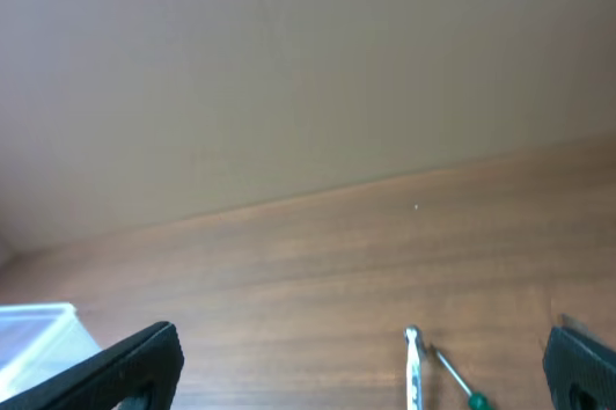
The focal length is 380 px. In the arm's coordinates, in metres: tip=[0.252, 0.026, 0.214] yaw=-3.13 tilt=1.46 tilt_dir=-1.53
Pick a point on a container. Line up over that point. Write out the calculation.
Container: pixel (45, 343)
Going straight down, the gripper lands: below the image
Error right in the image ≈ -0.368 m
Error up in the image ≈ 0.180 m
Image right, in the arm's axes = (cos(yaw), sin(yaw)) = (cos(-3.13), sin(-3.13)) = (-1.000, -0.012)
Image up, in the arm's axes = (-sin(yaw), cos(yaw)) = (0.012, -1.000)
Move = error right · image right + error up · image up = -0.368 · (-1.000, -0.012) + 0.180 · (0.012, -1.000) = (0.370, -0.176) m
Target = tip + move = (0.252, 0.026) + (0.370, -0.176) = (0.622, -0.150) m
Length of the move = √(0.370² + (-0.176)²) = 0.410 m
Lined up already (within 0.02 m)? 0.410 ≥ 0.02, so no
